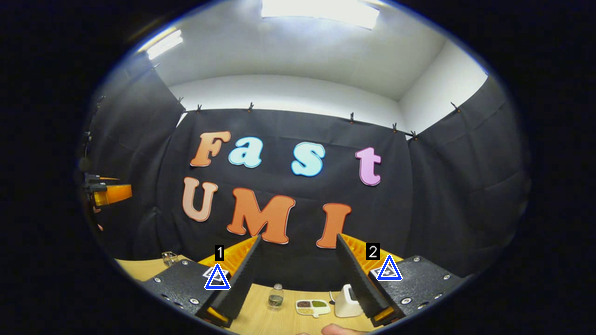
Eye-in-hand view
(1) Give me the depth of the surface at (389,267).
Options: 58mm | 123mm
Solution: 58mm
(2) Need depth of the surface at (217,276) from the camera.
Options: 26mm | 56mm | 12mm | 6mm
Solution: 56mm
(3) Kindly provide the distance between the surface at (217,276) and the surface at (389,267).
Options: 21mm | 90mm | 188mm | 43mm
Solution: 90mm
